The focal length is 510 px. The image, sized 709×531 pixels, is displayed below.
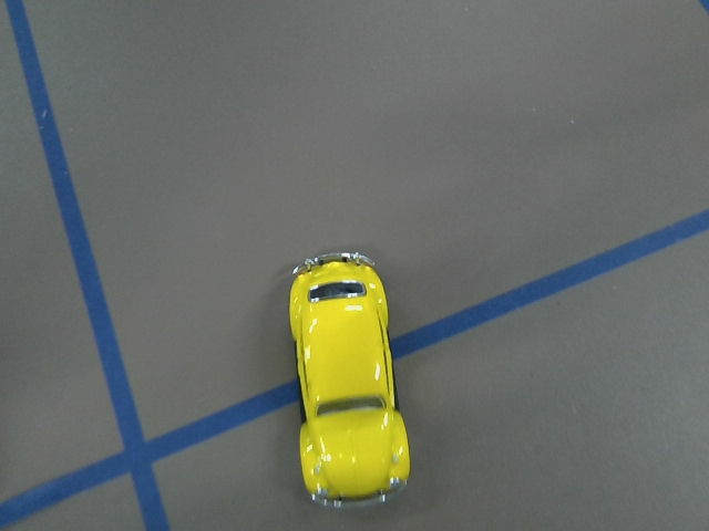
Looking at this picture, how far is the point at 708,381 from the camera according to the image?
250 mm

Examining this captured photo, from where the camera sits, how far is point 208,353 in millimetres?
254

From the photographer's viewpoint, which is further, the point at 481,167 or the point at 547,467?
the point at 481,167

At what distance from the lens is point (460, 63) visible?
0.993 feet

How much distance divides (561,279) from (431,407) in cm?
9.4

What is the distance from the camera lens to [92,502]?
23.4 centimetres

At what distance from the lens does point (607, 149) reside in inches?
11.24

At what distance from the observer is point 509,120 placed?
0.956 feet

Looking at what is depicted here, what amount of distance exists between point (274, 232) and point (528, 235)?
0.445 feet

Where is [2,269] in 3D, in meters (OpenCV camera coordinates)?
(-0.182, 0.003, 0.264)

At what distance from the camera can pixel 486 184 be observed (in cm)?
28.0

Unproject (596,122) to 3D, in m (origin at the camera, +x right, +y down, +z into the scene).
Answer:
(0.138, -0.081, 0.291)

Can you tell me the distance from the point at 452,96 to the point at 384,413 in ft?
0.604

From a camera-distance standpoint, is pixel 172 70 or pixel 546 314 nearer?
pixel 546 314

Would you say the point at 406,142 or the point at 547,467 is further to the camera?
the point at 406,142

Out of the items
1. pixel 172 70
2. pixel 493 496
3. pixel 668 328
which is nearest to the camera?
pixel 493 496

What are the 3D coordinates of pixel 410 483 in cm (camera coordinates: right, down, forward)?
(2.6, 10.2, 23.7)

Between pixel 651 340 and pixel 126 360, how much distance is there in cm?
26.1

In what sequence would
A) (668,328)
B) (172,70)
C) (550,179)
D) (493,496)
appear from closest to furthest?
(493,496) < (668,328) < (550,179) < (172,70)

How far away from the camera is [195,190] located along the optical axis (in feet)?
0.917

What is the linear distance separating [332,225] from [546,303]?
0.118 m

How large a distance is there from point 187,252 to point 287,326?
6.7 centimetres

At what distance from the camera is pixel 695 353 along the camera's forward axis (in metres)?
0.253
